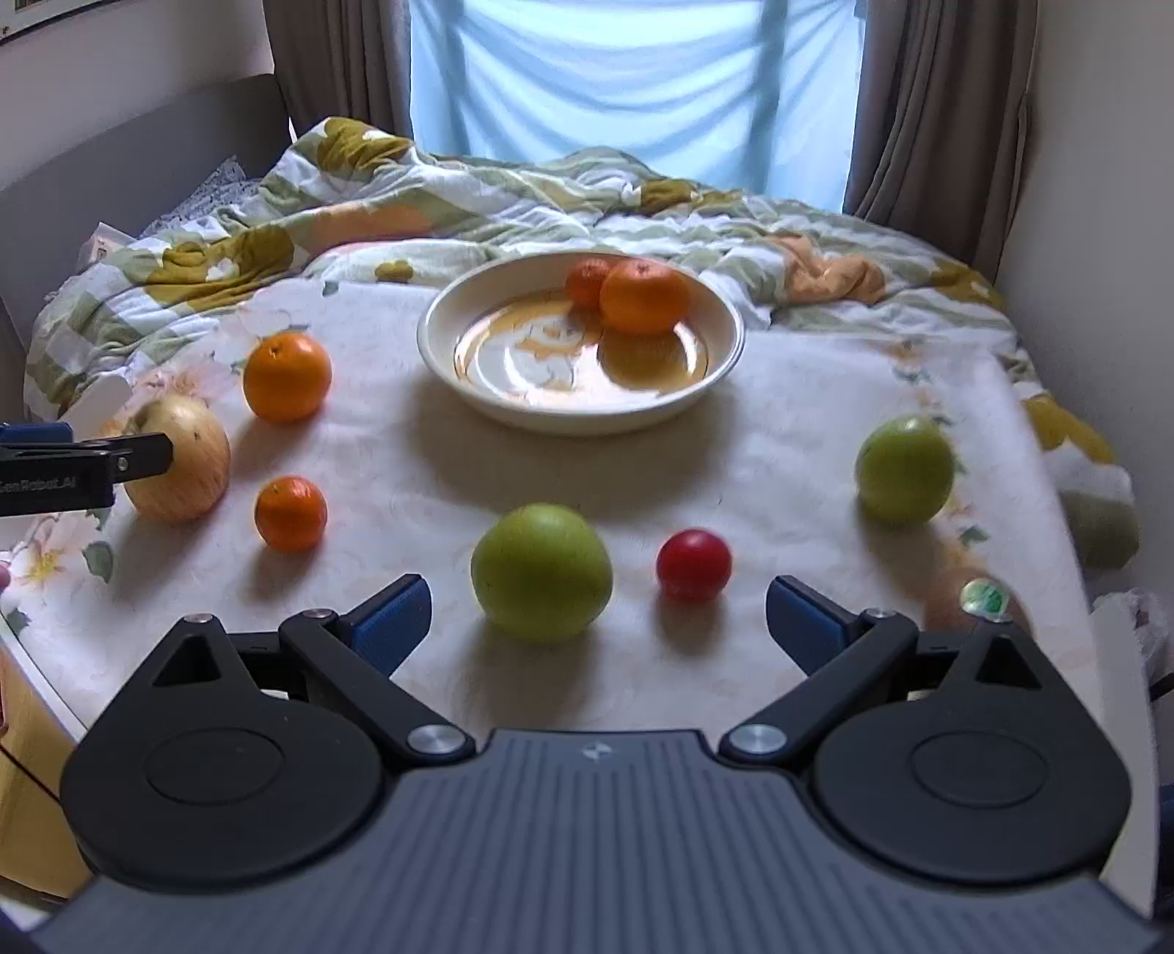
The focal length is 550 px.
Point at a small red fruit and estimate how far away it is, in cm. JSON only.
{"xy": [694, 563], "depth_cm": 21.1}
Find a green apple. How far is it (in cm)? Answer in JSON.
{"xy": [541, 569], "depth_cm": 18.4}
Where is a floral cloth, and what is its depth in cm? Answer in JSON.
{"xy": [793, 410], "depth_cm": 31.4}
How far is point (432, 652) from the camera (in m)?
0.202
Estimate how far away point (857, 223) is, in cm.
109.1
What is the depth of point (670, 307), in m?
0.332
